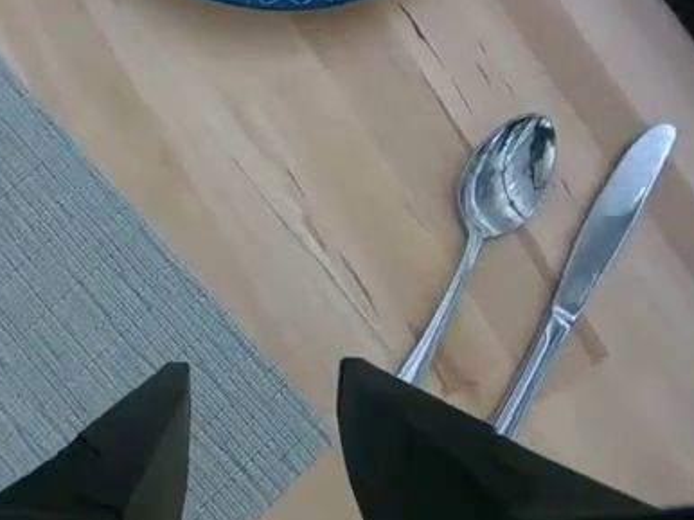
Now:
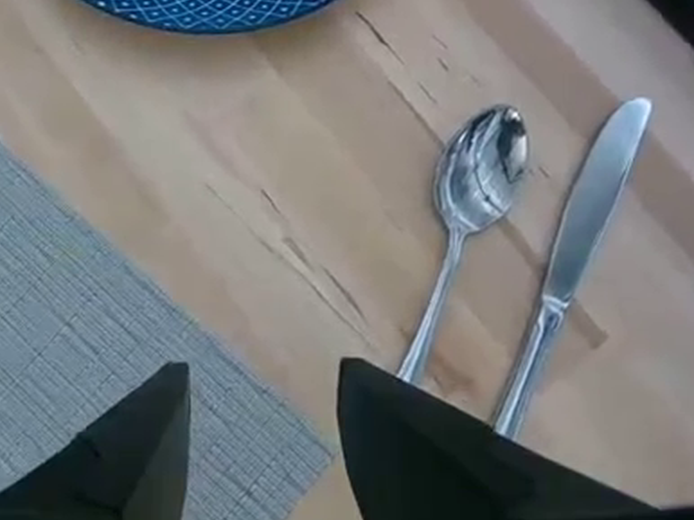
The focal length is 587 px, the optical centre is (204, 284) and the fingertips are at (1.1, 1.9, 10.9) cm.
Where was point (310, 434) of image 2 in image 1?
[309, 417]
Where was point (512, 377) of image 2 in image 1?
[514, 383]
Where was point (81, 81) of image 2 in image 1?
[118, 41]
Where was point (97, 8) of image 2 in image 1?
out of view
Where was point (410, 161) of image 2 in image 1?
[437, 160]
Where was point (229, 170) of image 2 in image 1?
[257, 146]
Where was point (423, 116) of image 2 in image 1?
[454, 117]
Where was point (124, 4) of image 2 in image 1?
out of view
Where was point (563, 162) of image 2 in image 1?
[585, 179]
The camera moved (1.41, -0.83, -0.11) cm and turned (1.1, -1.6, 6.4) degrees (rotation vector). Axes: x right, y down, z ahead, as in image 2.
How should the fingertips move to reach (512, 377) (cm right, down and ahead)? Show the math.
Same point in image 1: (514, 383)
Lens distortion: small
Without the rotation = (514, 383) rotated by (-1.1, 1.6, -6.4) degrees = (546, 359)
Disparity in x = 546 − 512 = 34 px
Pixels from centre = 546 − 204 = 342 px
Depth = (focal length × move right − pixels from centre × move ahead) / disparity = (587 × 1.41 − 342 × (-0.11)) / 34 = (827.67 − (-37.62)) / 34 = 865.29 / 34 = 25.4 cm
Right of the camera = (x − centre x) × depth / focal length = (512 − 204) × 25.4 / 587 = 13.3 cm
Down from the camera = (y − centre y) × depth / focal length = (377 − 284) × 25.4 / 587 = 4.0 cm
Offset = (right, down, depth) − fingertips = (13.3, 4.0, 25.4) − (1.1, 1.9, 10.9) = (12.2, 2.1, 14.5) cm
If I closed now, would that point be between the fingertips? no
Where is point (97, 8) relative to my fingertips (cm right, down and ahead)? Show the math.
Same point in image 1: out of view, so can't triangulate
Estimated depth ≈ 28.3 cm
Right of the camera = (x − centre x) × depth / focal length = (97 − 204) × 28.3 / 587 = -5.2 cm
Down from the camera = (y − centre y) × depth / focal length = (8 − 284) × 28.3 / 587 = -13.3 cm
Offset = (right, down, depth) − fingertips = (-5.2, -13.3, 28.3) − (1.1, 1.9, 10.9) = (-6.3, -15.2, 17.4) cm
If I closed now, would that point be between the fingertips? no
